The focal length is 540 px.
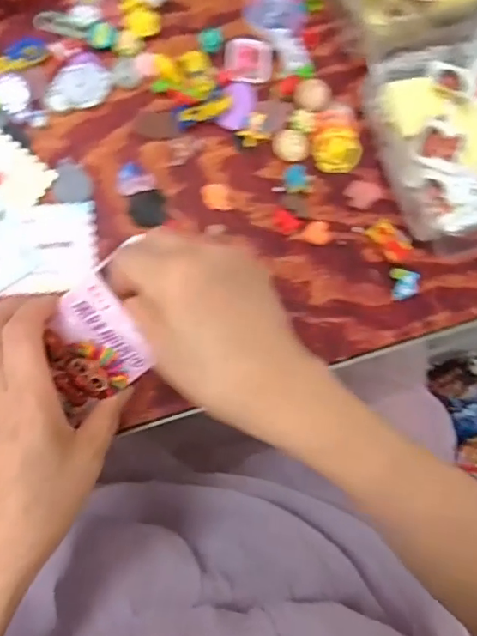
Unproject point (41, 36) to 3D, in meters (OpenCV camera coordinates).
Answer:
(-0.143, -0.204, 0.404)

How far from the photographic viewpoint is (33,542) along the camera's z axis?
0.27 meters

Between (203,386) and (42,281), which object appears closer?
(203,386)

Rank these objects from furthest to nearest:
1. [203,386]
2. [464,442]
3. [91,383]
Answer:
[464,442] → [91,383] → [203,386]

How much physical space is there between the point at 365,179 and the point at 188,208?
14.1 centimetres

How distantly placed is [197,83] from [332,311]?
195 mm

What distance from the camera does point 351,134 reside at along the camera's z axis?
419 mm

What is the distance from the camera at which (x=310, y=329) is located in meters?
0.41

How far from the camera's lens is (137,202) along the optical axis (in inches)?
15.62

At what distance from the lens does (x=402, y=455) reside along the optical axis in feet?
0.96

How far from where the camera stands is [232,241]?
0.40 metres

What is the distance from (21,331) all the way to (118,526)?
18.1cm

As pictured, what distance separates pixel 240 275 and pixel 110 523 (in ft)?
0.77

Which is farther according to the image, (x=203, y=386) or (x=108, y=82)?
(x=108, y=82)

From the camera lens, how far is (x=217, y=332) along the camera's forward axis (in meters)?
0.26

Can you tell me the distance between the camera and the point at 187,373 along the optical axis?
0.27 meters

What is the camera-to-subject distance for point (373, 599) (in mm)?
364

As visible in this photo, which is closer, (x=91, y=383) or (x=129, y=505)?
(x=91, y=383)

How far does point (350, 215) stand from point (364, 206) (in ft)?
0.04

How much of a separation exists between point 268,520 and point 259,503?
0.072 ft

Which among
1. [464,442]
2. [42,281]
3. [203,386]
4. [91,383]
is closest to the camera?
[203,386]

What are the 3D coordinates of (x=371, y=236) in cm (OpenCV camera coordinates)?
(10.1, -6.2, 41.9)

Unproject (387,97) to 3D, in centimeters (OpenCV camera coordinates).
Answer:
(10.4, -15.4, 38.9)
